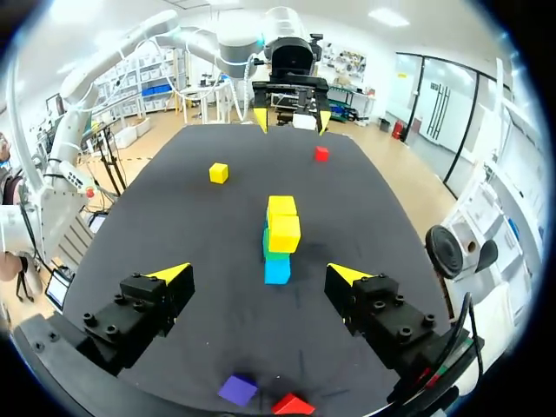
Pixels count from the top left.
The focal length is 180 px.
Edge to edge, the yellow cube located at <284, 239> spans 3.1 centimeters.
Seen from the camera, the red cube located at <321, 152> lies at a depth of 47.2 centimeters.
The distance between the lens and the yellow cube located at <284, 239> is 18.8 centimeters.
